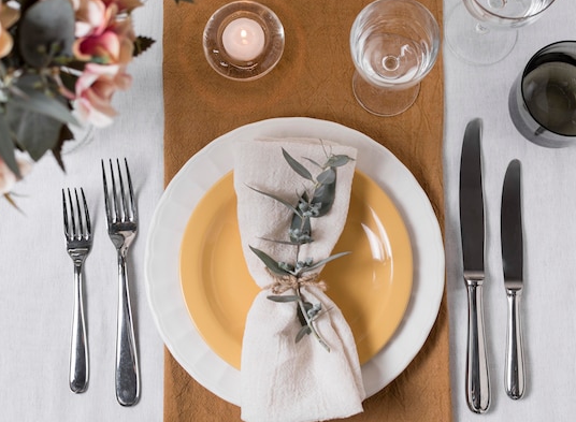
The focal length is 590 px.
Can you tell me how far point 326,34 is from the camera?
0.72 meters

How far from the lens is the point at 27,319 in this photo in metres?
0.72

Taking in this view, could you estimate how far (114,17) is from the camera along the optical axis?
0.43 meters

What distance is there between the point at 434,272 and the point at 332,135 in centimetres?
20

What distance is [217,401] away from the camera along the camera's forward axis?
701 millimetres

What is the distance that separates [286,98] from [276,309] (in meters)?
0.26

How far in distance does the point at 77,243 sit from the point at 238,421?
287mm

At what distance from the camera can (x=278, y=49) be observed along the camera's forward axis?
716mm

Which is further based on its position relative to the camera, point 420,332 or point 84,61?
point 420,332

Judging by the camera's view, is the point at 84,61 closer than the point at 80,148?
Yes

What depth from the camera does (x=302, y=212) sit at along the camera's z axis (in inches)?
24.9

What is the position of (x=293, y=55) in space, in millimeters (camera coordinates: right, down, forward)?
(7, -193, 725)

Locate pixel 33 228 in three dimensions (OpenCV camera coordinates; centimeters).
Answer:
(-31, 2, 73)

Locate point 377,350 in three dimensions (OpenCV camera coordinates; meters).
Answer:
(0.10, 0.16, 0.67)

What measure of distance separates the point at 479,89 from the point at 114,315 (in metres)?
0.53

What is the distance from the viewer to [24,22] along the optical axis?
1.33ft

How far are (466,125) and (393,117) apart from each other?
9cm

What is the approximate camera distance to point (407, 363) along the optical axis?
2.21 ft

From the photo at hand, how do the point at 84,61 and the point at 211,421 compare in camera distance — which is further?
the point at 211,421

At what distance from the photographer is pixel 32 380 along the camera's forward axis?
0.72 m

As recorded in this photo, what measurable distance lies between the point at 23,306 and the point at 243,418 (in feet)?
1.01
